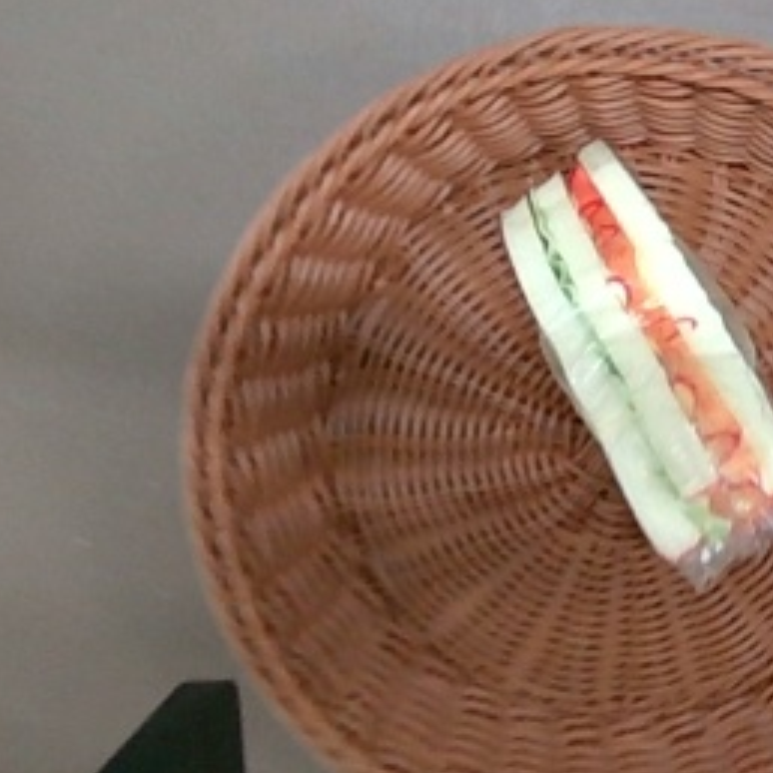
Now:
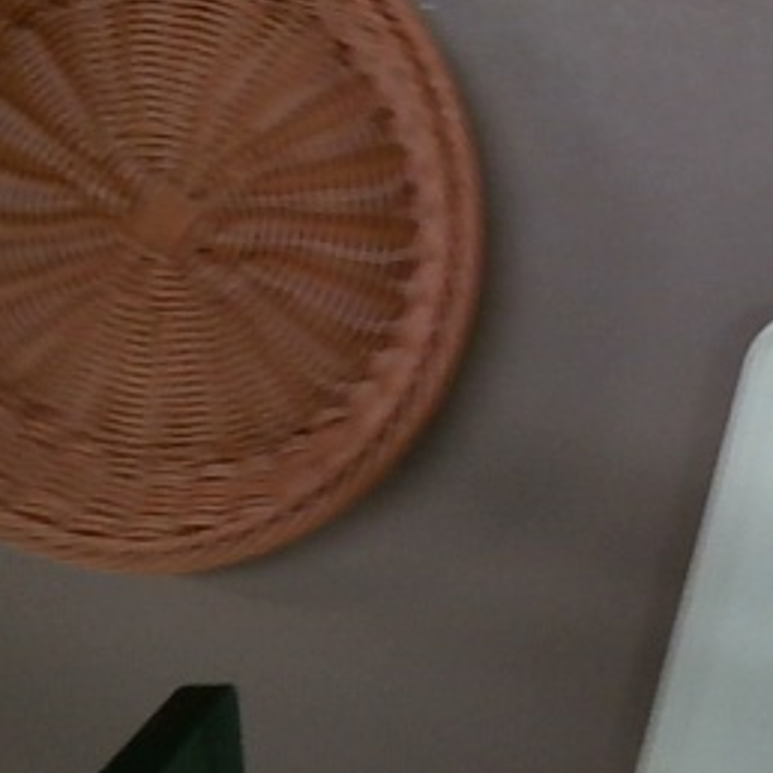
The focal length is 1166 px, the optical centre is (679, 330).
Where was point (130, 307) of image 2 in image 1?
[578, 545]
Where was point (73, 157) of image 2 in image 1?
[496, 375]
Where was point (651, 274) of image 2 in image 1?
out of view
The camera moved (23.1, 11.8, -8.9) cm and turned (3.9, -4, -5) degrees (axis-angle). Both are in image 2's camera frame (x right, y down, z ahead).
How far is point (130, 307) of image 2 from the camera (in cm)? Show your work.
Match in image 1: (578, 545)
Lens distortion: small
With the camera's turn undone = (578, 545) rotated by (-3.9, 4, 5) degrees = (637, 621)
Disparity in x = 637 − 130 = 507 px
Pixels from centre = 637 − 679 = -42 px
Depth = (focal length × move right − pixels from centre × move ahead) / disparity = (1166 × 23.1 − (-42) × (-8.9)) / 507 = (26934.6 − 373.8) / 507 = 26560.8 / 507 = 52.4 cm
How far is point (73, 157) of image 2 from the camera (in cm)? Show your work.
Match in image 1: (496, 375)
Lens distortion: small
With the camera's turn undone = (496, 375) rotated by (-3.9, 4, 5) degrees = (571, 441)
Disparity in x = 571 − 73 = 498 px
Pixels from centre = 571 − 679 = -108 px
Depth = (focal length × move right − pixels from centre × move ahead) / disparity = (1166 × 23.1 − (-108) × (-8.9)) / 498 = (26934.6 − 961.2) / 498 = 25973.4 / 498 = 52.2 cm
